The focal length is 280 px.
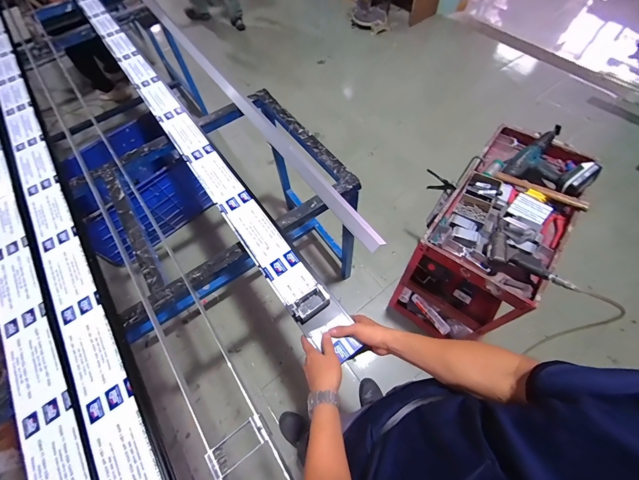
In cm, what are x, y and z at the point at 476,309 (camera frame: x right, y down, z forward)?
(61.0, 27.0, 110.3)

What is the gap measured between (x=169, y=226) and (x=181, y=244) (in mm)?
127

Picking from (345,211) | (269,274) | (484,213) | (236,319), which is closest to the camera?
(269,274)

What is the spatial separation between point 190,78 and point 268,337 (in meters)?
1.724

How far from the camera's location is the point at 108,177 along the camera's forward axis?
38.02 inches

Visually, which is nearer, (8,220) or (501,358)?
(501,358)

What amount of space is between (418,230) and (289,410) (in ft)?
3.843

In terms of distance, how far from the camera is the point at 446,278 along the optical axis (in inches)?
45.68

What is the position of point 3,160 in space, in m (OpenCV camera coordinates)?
(-1.054, -0.267, 0.948)

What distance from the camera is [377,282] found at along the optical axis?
1.570 meters

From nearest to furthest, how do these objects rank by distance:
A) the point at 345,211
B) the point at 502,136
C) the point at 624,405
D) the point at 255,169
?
the point at 624,405 → the point at 345,211 → the point at 502,136 → the point at 255,169

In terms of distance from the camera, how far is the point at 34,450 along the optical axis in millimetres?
555

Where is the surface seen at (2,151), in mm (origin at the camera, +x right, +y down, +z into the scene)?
(-1075, -299, 963)

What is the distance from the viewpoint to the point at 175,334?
4.847ft

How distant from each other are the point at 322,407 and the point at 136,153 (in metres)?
1.043

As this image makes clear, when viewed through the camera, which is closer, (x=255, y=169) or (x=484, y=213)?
(x=484, y=213)

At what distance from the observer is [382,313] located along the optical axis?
1.468 metres

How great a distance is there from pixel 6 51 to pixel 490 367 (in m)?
2.070

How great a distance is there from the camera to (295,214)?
86.2cm

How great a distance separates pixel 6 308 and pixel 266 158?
1454 millimetres

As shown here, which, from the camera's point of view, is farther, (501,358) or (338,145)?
(338,145)

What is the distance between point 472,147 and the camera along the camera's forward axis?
151.8cm

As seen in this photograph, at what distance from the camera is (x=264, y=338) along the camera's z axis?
1.461m
